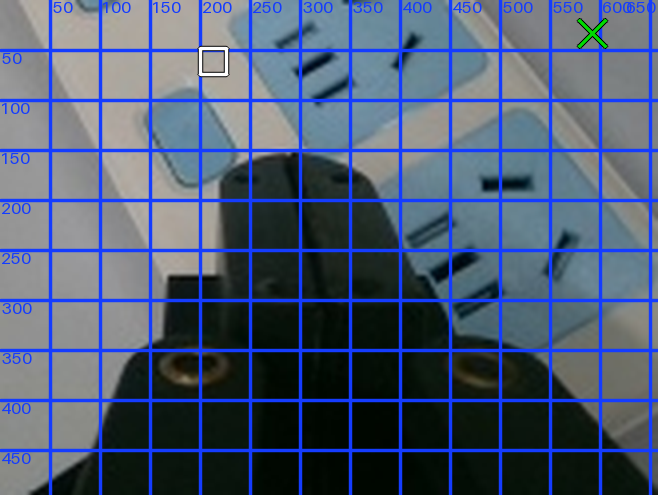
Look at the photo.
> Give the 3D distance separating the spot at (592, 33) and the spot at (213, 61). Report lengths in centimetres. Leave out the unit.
7.9
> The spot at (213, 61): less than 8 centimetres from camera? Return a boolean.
false
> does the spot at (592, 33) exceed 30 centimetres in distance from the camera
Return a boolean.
false
